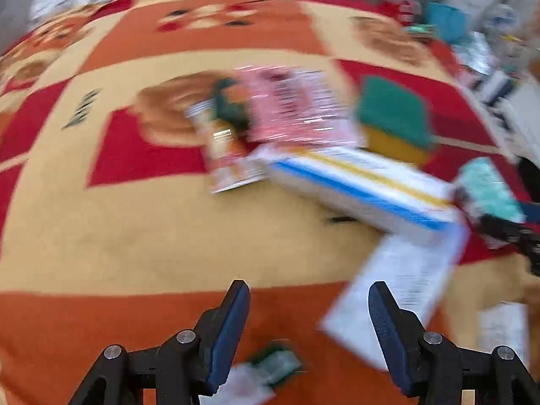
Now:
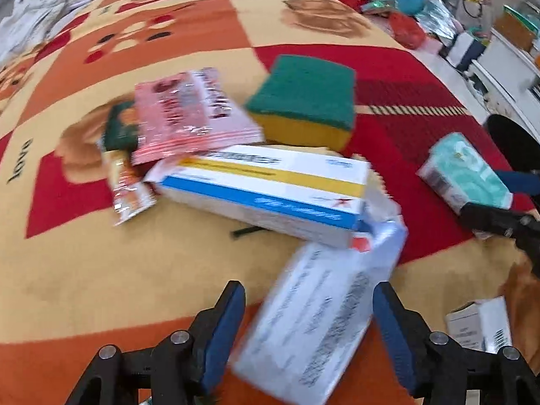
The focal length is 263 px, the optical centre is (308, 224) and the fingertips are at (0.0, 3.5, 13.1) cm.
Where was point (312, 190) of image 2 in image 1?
[408, 197]
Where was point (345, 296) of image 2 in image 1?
[415, 285]
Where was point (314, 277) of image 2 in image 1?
[394, 265]
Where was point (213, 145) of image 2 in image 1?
[323, 141]
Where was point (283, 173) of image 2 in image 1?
[385, 178]
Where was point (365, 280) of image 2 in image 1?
[433, 271]
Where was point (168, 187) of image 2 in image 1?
[280, 169]
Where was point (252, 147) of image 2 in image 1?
[355, 150]
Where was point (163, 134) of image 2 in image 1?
[276, 120]
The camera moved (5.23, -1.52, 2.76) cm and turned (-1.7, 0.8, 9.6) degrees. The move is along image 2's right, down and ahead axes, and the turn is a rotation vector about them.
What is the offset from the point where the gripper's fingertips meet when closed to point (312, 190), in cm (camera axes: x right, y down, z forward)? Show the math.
In image 1: (408, 197)
Lens distortion: small
Corrected for the turn = (408, 197) rotated by (1.7, -0.8, -9.6) degrees = (398, 173)
Disparity in x = 398 - 312 = 86 px
Pixels from centre = 398 - 308 = 90 px
Depth = (focal length × move right - pixels from centre × move ahead) / disparity = (263 × 5.23 - 90 × 2.76) / 86 = (1375.49 - 248.4) / 86 = 1127.09 / 86 = 13.1 cm
Right of the camera = (x - centre x) × depth / focal length = (312 - 308) × 13.1 / 263 = 0.2 cm
Down from the camera = (y - centre y) × depth / focal length = (190 - 224) × 13.1 / 263 = -1.7 cm
Offset = (right, down, depth) - fingertips = (0.2, -1.7, 13.1) - (0.0, 3.5, 13.1) = (0.2, -5.2, 0.0) cm
Between the fingers? no
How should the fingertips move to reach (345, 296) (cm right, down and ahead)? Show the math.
In image 1: (415, 285)
Lens distortion: too large to triangulate
Depth by eye ≈ 12.4 cm
Right of the camera = (x - centre x) × depth / focal length = (345 - 308) × 12.4 / 263 = 1.7 cm
Down from the camera = (y - centre y) × depth / focal length = (296 - 224) × 12.4 / 263 = 3.4 cm
Offset = (right, down, depth) - fingertips = (1.7, 3.4, 12.4) - (0.0, 3.5, 13.1) = (1.7, -0.1, -0.7) cm
Between the fingers? yes
